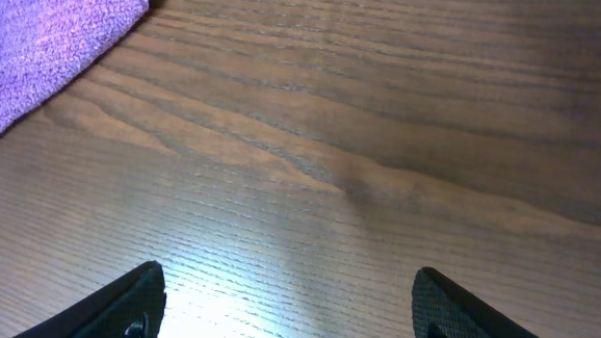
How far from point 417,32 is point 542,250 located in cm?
12.8

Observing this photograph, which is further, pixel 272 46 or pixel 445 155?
pixel 272 46

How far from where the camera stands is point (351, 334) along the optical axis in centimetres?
17.5

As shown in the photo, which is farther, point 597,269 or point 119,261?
point 119,261

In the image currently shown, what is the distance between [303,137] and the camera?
191 mm

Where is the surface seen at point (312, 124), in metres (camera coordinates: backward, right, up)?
(-0.191, 0.007, 0.025)

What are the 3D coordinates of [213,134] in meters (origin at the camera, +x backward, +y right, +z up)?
(-0.199, -0.052, 0.020)

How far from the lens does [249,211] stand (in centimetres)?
19.1

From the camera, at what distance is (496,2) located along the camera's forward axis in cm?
18.3

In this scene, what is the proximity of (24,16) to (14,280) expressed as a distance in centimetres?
17.4

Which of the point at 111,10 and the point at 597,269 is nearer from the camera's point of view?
the point at 597,269

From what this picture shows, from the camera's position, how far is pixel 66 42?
0.21m

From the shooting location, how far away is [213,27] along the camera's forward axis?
208 millimetres

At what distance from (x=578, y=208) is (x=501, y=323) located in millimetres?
140

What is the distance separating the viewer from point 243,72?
20.1 cm

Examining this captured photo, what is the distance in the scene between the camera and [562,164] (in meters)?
0.17

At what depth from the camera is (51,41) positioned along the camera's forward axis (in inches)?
8.18

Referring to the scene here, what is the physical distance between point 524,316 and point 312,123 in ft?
0.47

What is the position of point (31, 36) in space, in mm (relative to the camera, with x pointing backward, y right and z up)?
(-211, -175, 86)

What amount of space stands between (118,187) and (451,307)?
19.7 cm

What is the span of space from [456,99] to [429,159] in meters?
0.04
